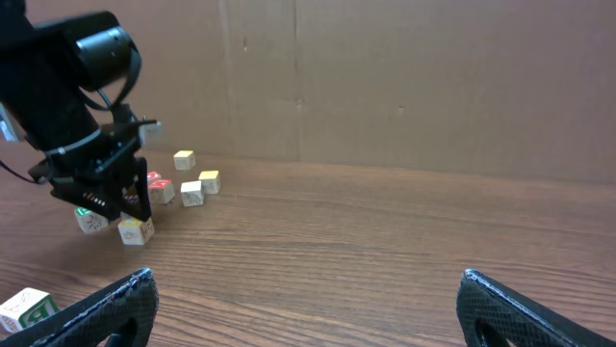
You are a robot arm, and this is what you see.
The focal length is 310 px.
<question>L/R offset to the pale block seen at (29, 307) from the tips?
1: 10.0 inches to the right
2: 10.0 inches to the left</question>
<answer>2: 10.0 inches to the left</answer>
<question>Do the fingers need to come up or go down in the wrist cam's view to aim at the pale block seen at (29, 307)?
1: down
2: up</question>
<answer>1: down</answer>
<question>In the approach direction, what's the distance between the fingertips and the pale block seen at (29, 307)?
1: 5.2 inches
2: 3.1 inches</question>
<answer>1: 5.2 inches</answer>
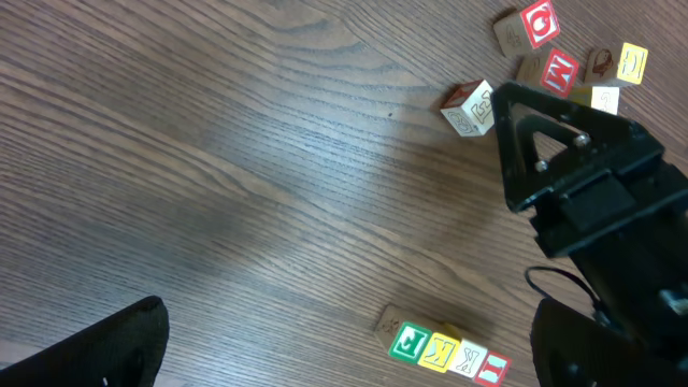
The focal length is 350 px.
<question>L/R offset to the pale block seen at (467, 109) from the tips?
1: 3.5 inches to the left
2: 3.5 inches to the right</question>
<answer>2: 3.5 inches to the right</answer>
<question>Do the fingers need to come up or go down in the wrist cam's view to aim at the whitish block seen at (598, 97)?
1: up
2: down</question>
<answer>1: up</answer>
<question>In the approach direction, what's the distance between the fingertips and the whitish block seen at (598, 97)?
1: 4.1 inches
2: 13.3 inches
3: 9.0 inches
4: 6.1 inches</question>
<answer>3: 9.0 inches</answer>
